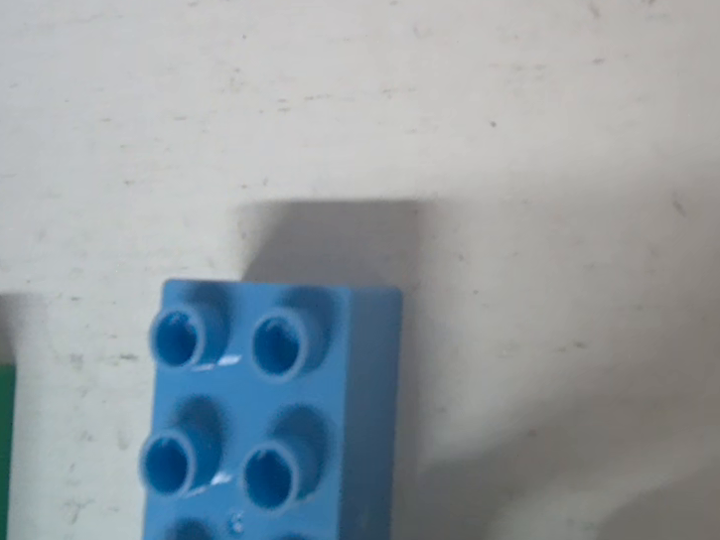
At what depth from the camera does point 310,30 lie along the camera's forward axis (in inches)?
4.72

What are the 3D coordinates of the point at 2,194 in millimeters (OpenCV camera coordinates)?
(-70, -15, 150)

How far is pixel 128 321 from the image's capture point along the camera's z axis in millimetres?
135

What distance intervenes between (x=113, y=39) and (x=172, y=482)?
82mm

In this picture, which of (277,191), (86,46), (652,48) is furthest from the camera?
(86,46)

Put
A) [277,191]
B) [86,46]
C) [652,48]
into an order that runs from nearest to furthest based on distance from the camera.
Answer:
[652,48], [277,191], [86,46]

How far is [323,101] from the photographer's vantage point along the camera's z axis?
118 millimetres

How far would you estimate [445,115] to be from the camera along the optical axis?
4.26 inches

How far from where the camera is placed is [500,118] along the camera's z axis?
104 mm

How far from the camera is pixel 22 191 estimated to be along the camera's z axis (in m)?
0.148

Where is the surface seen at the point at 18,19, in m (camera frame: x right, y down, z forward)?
(-0.069, -0.049, 0.151)

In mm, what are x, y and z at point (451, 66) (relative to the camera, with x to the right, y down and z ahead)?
(16, -32, 108)

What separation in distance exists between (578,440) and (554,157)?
0.132 ft

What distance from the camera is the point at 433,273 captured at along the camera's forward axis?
4.27 inches

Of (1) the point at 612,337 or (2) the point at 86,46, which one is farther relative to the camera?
(2) the point at 86,46

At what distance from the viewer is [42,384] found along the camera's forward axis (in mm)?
144

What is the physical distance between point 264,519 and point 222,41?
78 millimetres

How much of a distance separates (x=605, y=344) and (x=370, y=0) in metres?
0.067

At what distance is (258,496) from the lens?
9.5 centimetres

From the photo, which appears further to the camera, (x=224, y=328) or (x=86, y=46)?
(x=86, y=46)

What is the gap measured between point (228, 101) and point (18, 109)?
51mm

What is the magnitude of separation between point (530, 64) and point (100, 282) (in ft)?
0.293

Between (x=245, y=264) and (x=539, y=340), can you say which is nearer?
(x=539, y=340)
